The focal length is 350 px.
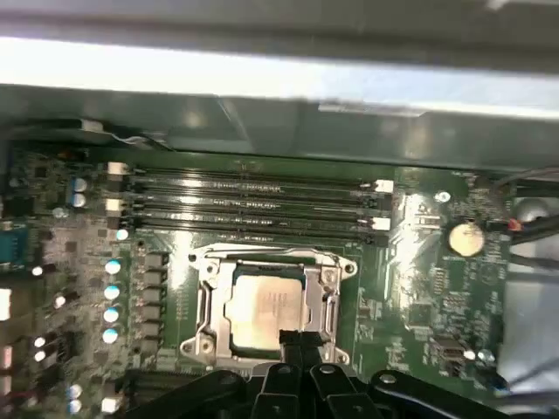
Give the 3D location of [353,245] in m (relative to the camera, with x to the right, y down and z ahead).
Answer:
(0.045, 0.019, 0.209)

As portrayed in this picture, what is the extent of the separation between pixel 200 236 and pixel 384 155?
0.382 feet

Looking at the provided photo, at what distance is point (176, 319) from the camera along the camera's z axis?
0.212 meters

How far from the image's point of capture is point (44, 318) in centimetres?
21.3

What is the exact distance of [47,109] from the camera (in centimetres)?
13.8

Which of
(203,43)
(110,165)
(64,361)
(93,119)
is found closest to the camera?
(203,43)

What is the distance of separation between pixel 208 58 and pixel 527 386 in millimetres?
281

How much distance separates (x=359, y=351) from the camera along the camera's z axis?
21.2 cm

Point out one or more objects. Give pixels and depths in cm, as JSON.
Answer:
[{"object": "cpu", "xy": [266, 309], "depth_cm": 20.3}, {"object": "socket", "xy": [205, 301], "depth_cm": 20.7}]

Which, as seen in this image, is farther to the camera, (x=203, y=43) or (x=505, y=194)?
(x=505, y=194)

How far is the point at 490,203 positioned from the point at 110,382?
248mm

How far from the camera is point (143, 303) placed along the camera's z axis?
0.211m

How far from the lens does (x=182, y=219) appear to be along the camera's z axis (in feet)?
0.684

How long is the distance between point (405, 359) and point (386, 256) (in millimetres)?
66

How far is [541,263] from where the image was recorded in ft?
0.734

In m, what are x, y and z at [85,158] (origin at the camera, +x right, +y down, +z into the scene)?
(-0.118, -0.034, 0.208)

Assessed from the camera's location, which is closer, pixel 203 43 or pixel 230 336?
pixel 203 43

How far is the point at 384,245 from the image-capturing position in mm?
193
